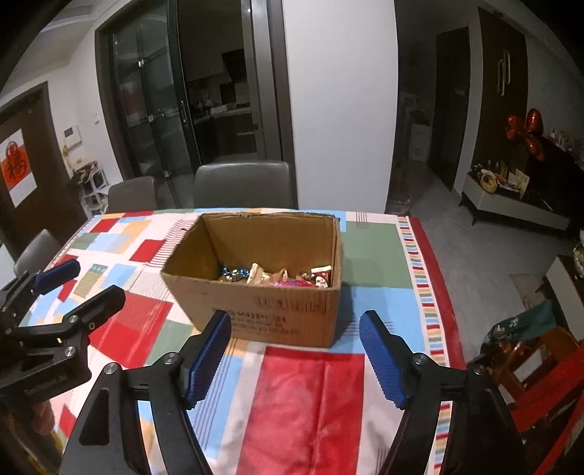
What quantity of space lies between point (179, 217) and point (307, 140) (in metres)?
0.881

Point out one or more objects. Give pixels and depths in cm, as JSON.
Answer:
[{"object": "red-and-white pack", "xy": [321, 276], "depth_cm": 38.8}]

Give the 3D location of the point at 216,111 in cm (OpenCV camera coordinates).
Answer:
(-115.6, -207.0, 270.5)

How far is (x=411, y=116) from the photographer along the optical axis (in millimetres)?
2584

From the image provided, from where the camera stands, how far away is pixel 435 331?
322mm

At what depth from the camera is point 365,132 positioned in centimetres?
110.1

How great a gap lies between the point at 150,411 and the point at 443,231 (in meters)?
2.089

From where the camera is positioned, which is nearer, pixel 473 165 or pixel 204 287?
pixel 204 287

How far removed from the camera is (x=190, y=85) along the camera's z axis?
261.5 centimetres

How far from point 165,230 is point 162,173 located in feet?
4.448

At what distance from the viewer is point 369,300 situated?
39.1 cm

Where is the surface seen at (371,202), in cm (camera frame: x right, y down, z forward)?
(49.9, -32.8, 140.6)

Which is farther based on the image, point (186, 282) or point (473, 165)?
point (473, 165)

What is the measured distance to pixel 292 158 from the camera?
129.2 centimetres

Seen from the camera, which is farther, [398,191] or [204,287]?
[398,191]

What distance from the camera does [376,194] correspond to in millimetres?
1361

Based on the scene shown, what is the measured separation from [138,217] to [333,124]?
1.078 meters

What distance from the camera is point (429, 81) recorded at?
80.48 inches
